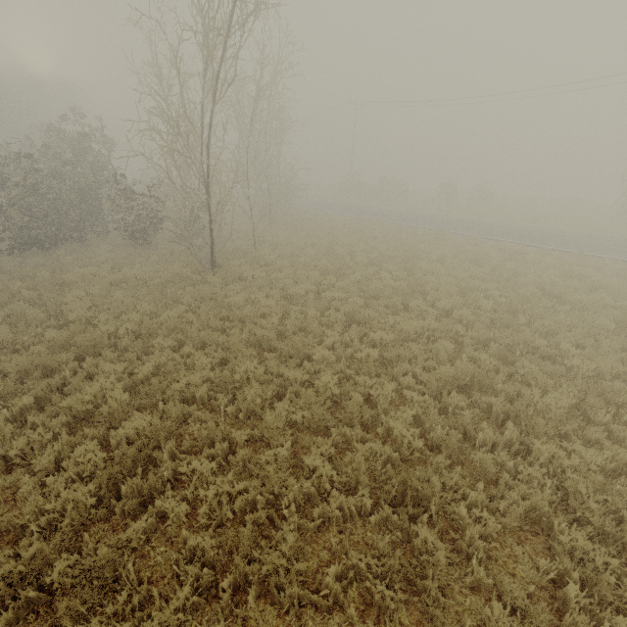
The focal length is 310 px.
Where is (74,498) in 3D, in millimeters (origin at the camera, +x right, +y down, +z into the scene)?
(-3290, 2547, 4324)

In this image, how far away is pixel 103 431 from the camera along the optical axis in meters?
5.87

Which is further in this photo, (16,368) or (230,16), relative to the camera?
(230,16)

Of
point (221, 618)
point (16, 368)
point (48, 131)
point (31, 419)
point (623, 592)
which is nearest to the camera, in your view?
point (221, 618)

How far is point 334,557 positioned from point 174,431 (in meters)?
3.43

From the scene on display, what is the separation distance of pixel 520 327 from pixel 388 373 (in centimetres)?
498

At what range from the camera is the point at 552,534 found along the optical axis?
13.8 ft

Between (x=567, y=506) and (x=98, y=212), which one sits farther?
(x=98, y=212)

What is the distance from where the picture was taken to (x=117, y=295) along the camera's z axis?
11.1 m

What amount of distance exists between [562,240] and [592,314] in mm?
12872

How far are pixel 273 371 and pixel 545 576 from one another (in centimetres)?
552

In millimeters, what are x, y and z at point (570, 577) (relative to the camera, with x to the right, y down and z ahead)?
(3108, 3191, 3789)

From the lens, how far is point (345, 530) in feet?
14.6

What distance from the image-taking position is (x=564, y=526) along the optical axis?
4.15m

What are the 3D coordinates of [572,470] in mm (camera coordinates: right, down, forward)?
(3807, 2310, 4605)

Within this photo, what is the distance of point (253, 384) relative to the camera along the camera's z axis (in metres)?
6.26

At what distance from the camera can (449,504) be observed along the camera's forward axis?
4.80 m

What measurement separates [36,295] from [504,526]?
48.9 feet

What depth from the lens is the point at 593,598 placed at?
3705mm

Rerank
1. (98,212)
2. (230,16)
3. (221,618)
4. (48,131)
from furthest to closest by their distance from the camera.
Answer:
(48,131) → (98,212) → (230,16) → (221,618)

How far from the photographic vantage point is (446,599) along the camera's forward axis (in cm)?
375

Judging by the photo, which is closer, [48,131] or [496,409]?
[496,409]
